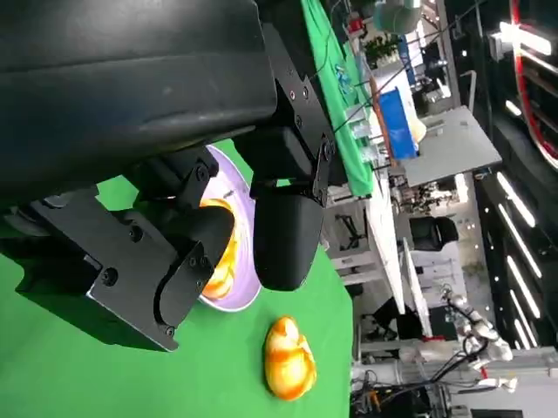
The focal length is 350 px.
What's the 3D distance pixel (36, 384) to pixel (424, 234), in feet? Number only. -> 11.8
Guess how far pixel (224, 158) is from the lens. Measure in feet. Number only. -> 1.4
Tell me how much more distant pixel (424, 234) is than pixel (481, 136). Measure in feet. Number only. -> 6.5
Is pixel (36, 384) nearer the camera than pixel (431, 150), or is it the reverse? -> pixel (36, 384)
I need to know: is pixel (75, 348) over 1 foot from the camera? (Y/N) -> N
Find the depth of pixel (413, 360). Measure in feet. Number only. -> 8.6
